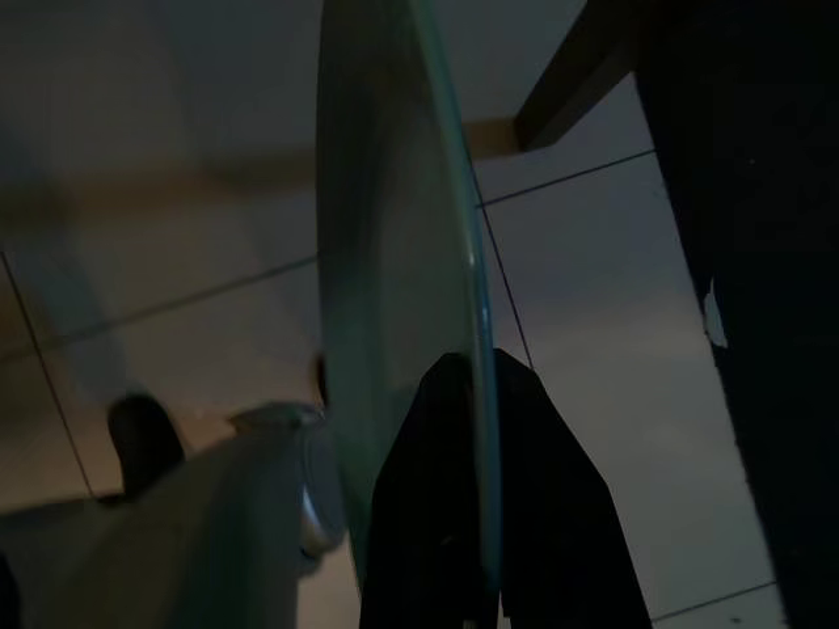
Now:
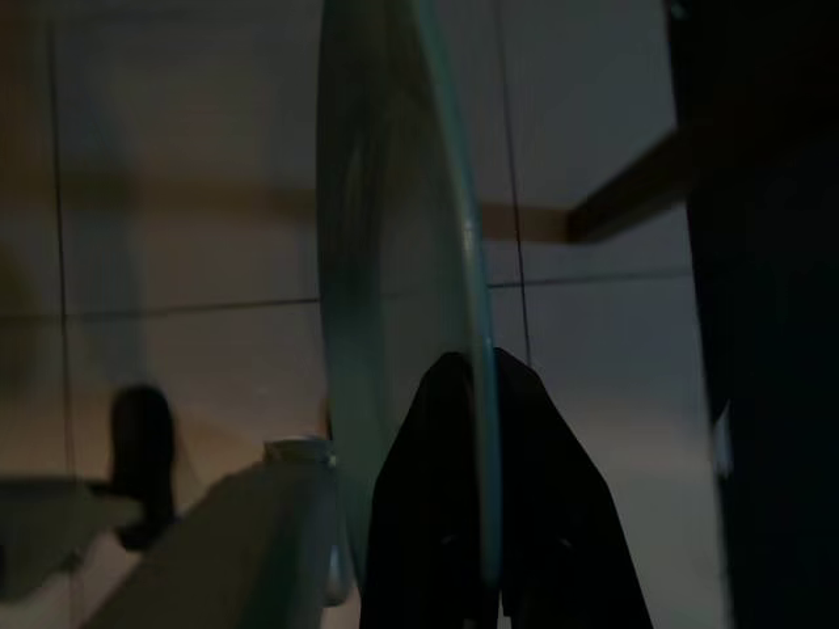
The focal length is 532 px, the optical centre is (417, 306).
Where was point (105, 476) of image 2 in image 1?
[120, 486]
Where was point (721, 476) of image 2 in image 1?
[719, 347]
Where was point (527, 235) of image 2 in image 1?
[478, 154]
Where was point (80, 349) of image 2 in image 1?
[61, 373]
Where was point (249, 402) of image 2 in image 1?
[241, 386]
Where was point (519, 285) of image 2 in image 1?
[480, 206]
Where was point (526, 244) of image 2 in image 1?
[478, 163]
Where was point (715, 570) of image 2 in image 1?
[728, 438]
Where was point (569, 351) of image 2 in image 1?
[544, 262]
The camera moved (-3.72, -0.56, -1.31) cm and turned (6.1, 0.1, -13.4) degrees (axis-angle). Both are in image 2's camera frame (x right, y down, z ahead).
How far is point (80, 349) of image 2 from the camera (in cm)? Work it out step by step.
Same point in image 1: (61, 373)
Lens distortion: small
Corrected for the turn = (61, 373) rotated by (-6.1, -0.1, 13.4) degrees = (43, 345)
Shift in x = 43 - 80 = -37 px
Pixels from centre = 43 - 417 = -374 px
Depth = (focal length × move right - pixels from centre × move ahead) / shift = (532 × (-3.72) - (-374) × (-1.31)) / (-37) = (-1979.04 - 489.94) / (-37) = -2468.98 / (-37) = 66.7 cm
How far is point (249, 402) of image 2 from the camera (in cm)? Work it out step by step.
Same point in image 1: (241, 386)
Lens distortion: small
Corrected for the turn = (241, 386) rotated by (-6.1, -0.1, 13.4) degrees = (216, 400)
Shift in x = 216 - 249 = -33 px
Pixels from centre = 216 - 417 = -201 px
Depth = (focal length × move right - pixels from centre × move ahead) / shift = (532 × (-3.72) - (-201) × (-1.31)) / (-33) = (-1979.04 - 263.31) / (-33) = -2242.35 / (-33) = 68.0 cm
